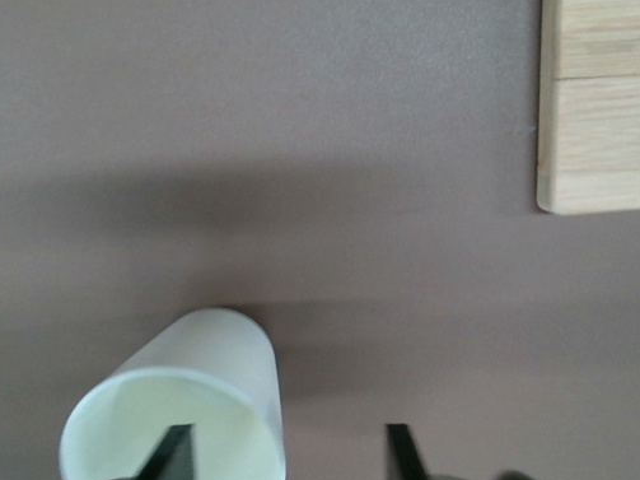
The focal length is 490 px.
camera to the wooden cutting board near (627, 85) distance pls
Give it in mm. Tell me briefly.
Somewhere near 202mm.
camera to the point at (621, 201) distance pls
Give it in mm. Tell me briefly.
Somewhere near 213mm.
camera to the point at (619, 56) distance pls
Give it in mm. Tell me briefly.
Somewhere near 200mm.
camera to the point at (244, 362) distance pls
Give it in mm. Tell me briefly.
Somewhere near 179mm.
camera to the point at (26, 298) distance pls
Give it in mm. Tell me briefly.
Somewhere near 229mm.
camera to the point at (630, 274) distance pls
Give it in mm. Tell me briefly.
Somewhere near 233mm.
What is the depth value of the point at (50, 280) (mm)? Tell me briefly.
About 228mm.
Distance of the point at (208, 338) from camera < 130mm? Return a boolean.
False
